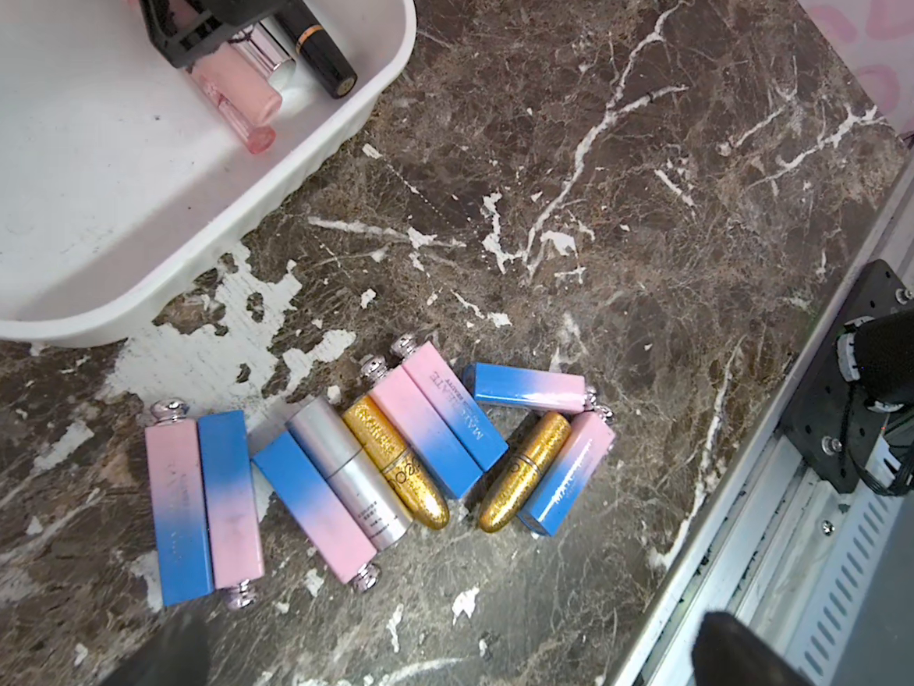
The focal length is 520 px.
### For a grab at the centre of this view, which way would the grab be too far relative to the pink gloss tube near 248,102, right or left?
Right

### If you push the pink gloss tube near 248,102 sideways from its left side, as seen from the camera, does it move away from the gripper or toward the gripper?
Toward the gripper

